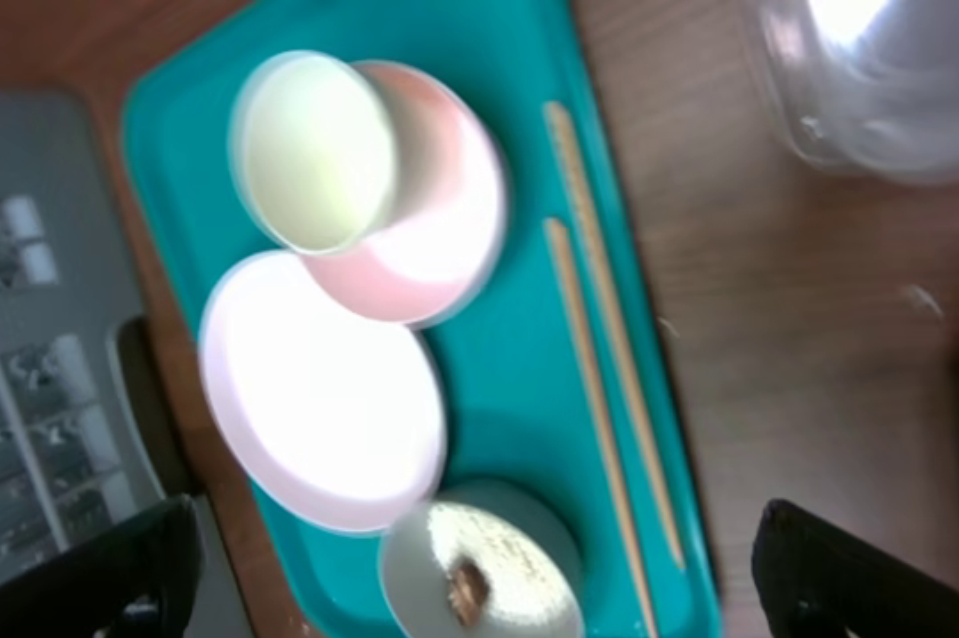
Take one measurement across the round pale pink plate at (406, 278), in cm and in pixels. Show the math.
True size ≈ 11.3 cm
Opposite edges: (383, 321), (446, 88)
Size in the image = √((446 − 383)² + (321 − 88)²) = 241 px
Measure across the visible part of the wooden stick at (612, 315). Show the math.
True size ≈ 24.1 cm
Opposite edges: (554, 102), (682, 565)
Size in the image = √((682 − 554)² + (565 − 102)²) = 480 px
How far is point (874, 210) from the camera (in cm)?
22.8
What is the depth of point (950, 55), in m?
0.20
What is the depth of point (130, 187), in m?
0.41
